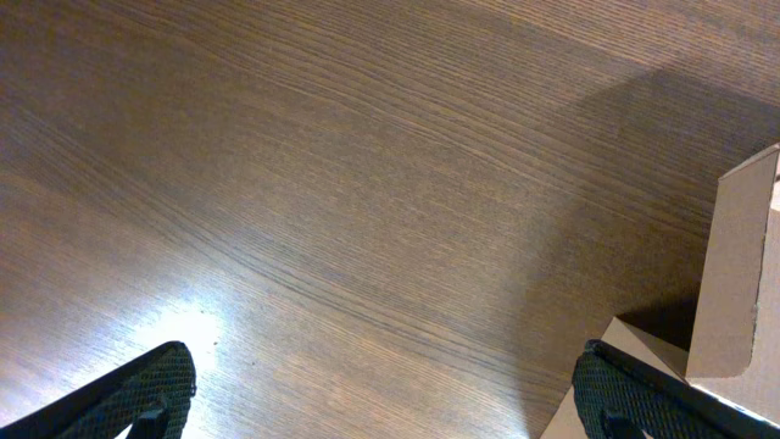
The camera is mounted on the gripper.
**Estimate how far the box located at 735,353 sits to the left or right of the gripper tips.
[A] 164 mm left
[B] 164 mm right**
[B] 164 mm right

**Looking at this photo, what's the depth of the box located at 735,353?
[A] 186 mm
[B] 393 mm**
[A] 186 mm

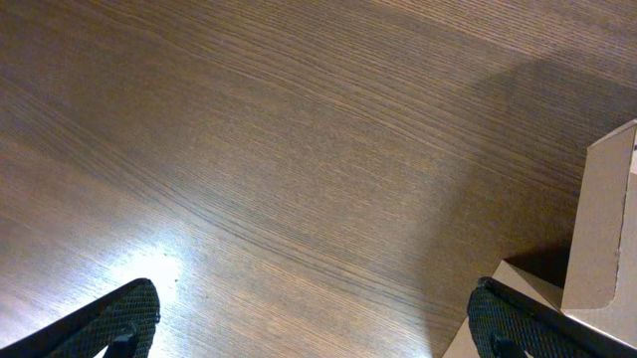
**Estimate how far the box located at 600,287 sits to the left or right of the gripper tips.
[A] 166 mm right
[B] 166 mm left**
[A] 166 mm right

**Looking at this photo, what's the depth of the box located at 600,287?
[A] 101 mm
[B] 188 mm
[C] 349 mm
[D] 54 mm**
[B] 188 mm

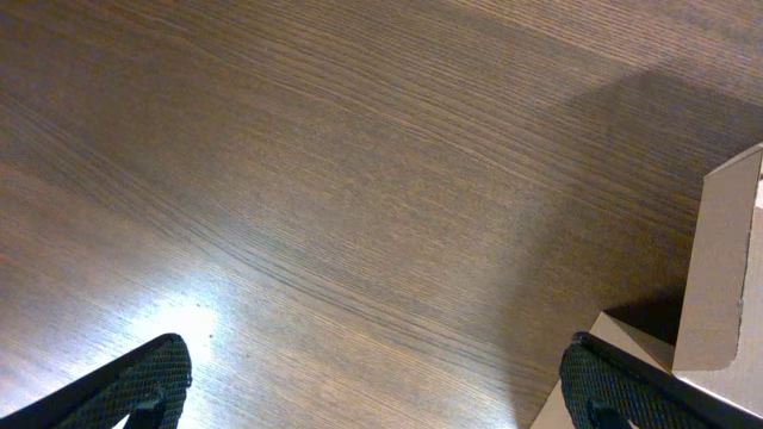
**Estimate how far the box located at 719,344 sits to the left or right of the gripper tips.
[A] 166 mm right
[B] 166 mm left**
[A] 166 mm right

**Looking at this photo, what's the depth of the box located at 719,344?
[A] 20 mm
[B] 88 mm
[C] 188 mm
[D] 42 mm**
[C] 188 mm

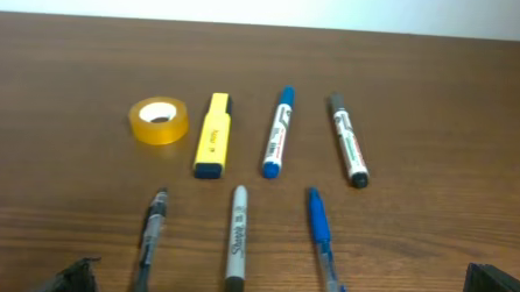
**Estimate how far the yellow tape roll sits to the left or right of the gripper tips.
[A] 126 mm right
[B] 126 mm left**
[B] 126 mm left

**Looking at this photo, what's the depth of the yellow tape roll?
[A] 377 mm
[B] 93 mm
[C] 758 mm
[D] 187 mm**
[A] 377 mm

